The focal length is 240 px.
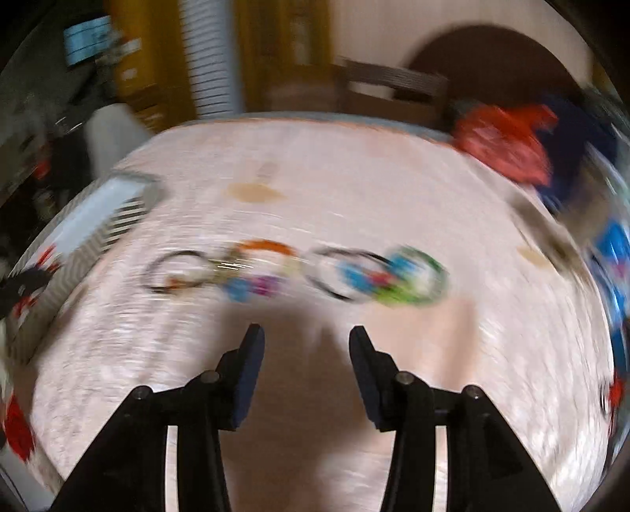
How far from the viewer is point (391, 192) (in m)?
0.28

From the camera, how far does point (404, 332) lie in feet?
0.55

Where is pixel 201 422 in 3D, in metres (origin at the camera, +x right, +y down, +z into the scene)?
(-0.030, 0.044, 0.055)

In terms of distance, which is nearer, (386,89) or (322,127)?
(322,127)

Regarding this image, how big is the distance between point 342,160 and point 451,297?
260 mm

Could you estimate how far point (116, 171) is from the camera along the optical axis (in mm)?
332

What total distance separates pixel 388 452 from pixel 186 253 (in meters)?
0.25

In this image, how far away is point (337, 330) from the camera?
0.568 ft

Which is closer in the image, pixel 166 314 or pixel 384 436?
pixel 384 436

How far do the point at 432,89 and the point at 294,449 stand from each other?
105.0 centimetres

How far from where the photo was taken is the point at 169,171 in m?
0.36

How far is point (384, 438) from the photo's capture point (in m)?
0.12

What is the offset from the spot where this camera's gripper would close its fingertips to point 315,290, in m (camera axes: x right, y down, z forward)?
(0.008, -0.020, 0.067)

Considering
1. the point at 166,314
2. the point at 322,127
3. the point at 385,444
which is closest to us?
the point at 385,444

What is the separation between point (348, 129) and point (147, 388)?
1.703 feet

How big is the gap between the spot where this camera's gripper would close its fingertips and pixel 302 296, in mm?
65

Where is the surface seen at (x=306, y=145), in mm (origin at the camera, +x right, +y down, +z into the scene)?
(3, -215, 382)

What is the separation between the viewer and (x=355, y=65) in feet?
2.06

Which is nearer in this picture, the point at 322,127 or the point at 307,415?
the point at 307,415

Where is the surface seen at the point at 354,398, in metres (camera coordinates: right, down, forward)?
(0.033, 0.085, 0.140)

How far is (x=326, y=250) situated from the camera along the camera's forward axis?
22.4cm

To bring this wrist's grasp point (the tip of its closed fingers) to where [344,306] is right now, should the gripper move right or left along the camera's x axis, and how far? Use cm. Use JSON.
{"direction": "right", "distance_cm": 3.0}

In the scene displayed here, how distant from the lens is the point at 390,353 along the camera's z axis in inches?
6.22

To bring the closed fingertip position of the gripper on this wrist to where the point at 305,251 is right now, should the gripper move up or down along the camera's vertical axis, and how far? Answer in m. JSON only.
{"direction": "up", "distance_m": 0.053}

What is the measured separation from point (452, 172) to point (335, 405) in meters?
0.39

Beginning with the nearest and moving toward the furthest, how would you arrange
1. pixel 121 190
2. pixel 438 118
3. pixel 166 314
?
1. pixel 166 314
2. pixel 121 190
3. pixel 438 118

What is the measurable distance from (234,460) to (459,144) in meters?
0.60
